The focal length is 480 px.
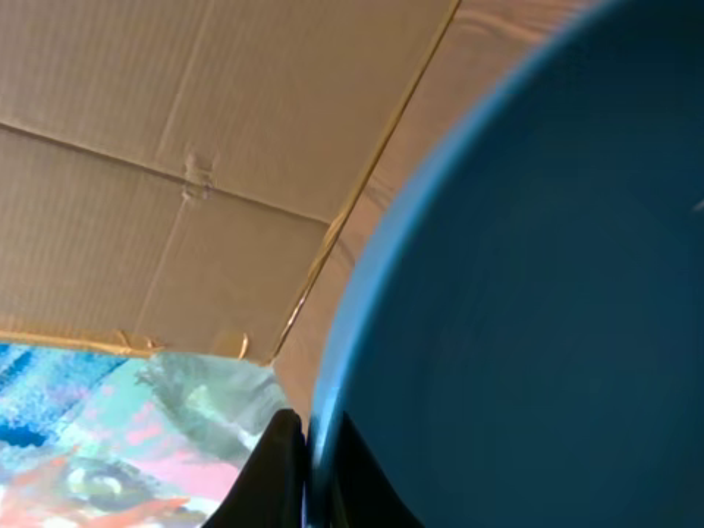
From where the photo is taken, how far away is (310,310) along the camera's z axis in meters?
0.58

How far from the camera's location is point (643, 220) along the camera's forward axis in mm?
117

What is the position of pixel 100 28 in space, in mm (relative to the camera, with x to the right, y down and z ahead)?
(-202, -189, 364)

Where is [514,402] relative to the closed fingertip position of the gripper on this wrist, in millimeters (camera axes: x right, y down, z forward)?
(48, 0, 23)

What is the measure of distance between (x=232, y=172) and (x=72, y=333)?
0.816 feet

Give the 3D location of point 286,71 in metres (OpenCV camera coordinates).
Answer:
(-0.063, -0.183, 0.448)

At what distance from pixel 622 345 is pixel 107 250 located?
46.1 centimetres

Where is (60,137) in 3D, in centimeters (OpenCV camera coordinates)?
(-25.2, -11.0, 39.1)

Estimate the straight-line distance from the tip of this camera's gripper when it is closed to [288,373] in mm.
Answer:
513

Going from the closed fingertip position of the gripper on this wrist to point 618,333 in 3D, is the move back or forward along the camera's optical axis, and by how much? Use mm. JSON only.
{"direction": "forward", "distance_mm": 30}

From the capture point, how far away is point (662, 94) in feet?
0.35

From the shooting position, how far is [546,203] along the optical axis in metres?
0.11

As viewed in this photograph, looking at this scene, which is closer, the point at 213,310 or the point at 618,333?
the point at 618,333

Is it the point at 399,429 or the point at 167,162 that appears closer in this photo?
the point at 399,429

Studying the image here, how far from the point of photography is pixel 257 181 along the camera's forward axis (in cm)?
49.4

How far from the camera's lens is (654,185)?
0.12 meters

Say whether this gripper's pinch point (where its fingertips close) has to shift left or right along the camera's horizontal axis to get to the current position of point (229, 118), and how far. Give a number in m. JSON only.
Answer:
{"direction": "left", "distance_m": 0.108}

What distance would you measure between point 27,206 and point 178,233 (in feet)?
0.46

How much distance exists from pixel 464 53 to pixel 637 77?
40.2cm

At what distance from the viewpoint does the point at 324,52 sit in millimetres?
455

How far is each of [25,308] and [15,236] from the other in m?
0.08

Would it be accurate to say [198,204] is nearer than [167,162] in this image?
No

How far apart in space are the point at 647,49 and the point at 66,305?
52.4cm

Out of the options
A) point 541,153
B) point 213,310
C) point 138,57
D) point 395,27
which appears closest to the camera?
point 541,153

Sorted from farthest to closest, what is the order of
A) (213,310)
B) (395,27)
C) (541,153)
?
1. (213,310)
2. (395,27)
3. (541,153)

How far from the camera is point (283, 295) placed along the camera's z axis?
0.59 metres

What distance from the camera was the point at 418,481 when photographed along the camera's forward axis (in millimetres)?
109
